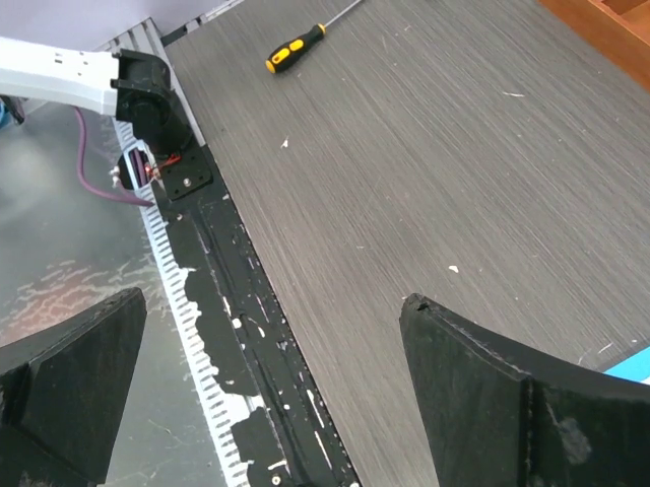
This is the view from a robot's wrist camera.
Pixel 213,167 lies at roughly 62.0 centimeters from the camera.
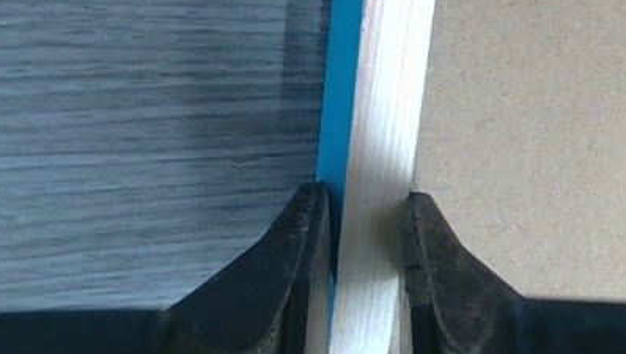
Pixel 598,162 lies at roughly 16.4 centimeters from the camera.
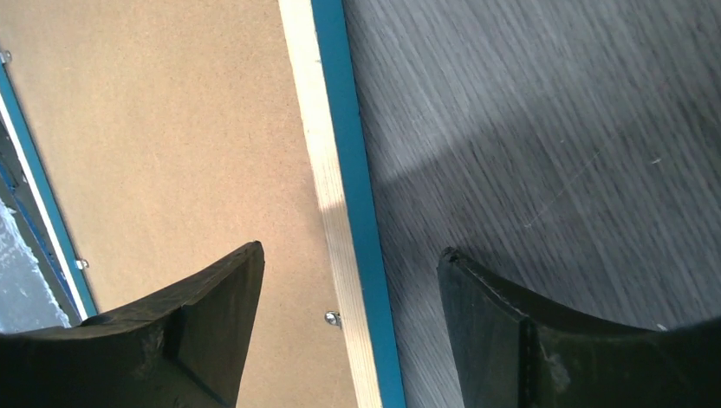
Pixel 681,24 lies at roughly 9.5 centimeters from the camera.
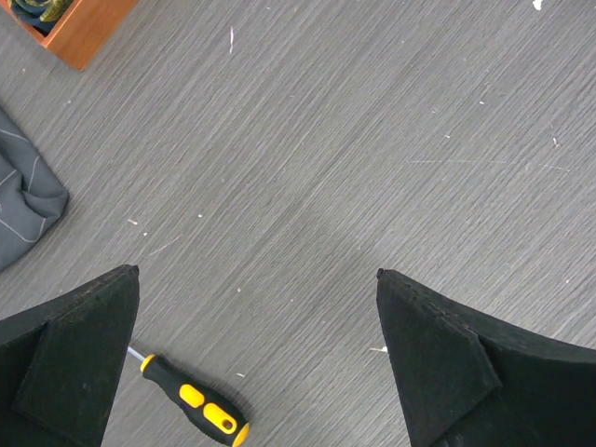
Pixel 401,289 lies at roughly 12.5 centimeters from the camera.
